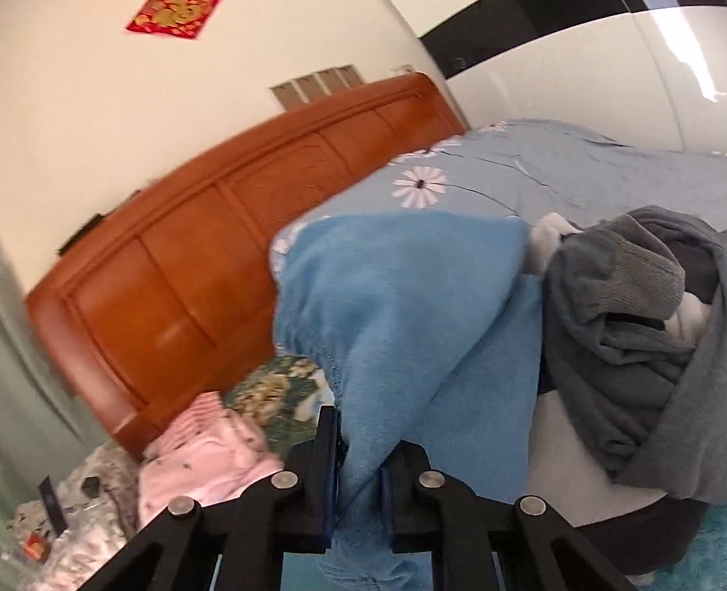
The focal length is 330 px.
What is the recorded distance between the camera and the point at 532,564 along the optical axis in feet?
0.140

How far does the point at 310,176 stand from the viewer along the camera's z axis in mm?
944

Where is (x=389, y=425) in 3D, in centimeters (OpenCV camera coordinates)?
(0.8, 3.7, 9.0)

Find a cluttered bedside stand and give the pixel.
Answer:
(60, 532)

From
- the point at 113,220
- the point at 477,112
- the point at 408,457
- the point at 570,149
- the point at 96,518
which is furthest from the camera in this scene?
the point at 477,112

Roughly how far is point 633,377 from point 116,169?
1.211 m

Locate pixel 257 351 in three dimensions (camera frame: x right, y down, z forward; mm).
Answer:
(-293, 151, 885)

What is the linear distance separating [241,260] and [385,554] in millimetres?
849

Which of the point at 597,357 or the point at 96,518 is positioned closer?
the point at 597,357

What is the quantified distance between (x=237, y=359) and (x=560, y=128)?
4.198 ft

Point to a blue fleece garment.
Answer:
[407, 305]

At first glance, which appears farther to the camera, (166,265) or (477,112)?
(477,112)

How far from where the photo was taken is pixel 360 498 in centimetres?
8.1

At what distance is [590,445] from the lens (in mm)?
164

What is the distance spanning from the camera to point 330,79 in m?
1.128

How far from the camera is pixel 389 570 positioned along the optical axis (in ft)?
0.270

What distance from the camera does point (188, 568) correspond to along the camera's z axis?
43mm

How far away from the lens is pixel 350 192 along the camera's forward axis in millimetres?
826

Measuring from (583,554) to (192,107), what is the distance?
1.253m
